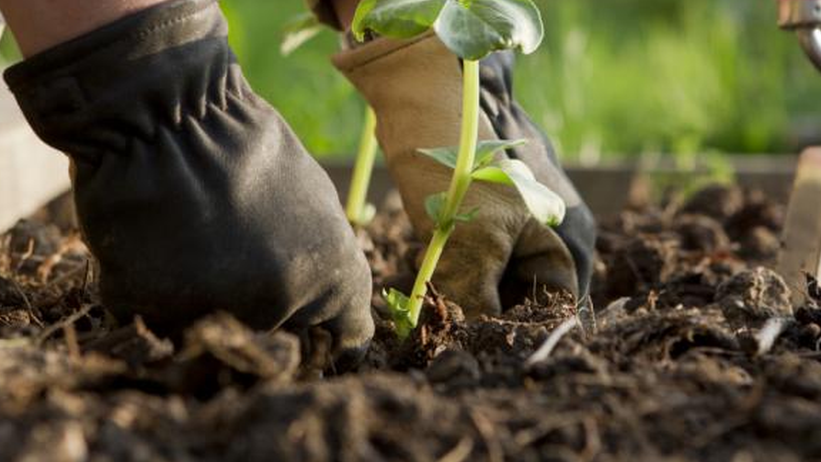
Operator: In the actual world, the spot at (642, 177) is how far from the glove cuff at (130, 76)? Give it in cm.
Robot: I'd say 60.3 cm.
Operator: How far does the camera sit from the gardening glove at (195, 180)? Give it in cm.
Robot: I'd say 76.6 cm.
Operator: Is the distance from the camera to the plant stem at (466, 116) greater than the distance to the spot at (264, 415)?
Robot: Yes
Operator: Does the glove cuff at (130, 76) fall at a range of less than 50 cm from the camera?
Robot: No
